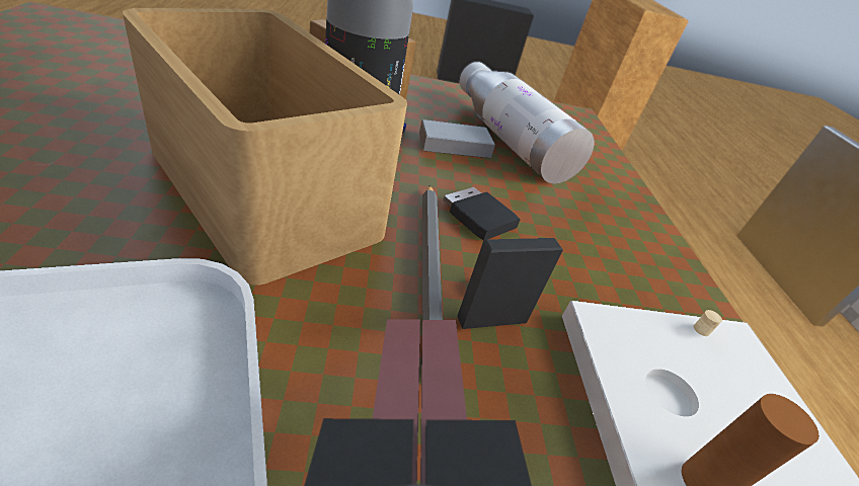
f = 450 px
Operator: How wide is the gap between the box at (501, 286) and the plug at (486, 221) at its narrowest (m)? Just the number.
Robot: 0.06
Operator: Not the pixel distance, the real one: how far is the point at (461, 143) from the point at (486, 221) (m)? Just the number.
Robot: 0.10
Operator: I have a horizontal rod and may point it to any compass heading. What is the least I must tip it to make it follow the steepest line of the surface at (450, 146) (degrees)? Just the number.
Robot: 90
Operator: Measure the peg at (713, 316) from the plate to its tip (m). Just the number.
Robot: 0.01
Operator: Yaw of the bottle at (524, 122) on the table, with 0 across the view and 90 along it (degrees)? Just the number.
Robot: 65
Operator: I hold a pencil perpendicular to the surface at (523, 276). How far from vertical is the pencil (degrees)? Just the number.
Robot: 90
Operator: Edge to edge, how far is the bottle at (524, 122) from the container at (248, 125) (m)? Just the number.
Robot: 0.13
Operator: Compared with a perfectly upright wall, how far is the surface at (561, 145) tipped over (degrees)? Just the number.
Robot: 0
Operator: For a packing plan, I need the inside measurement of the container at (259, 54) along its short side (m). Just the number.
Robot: 0.07
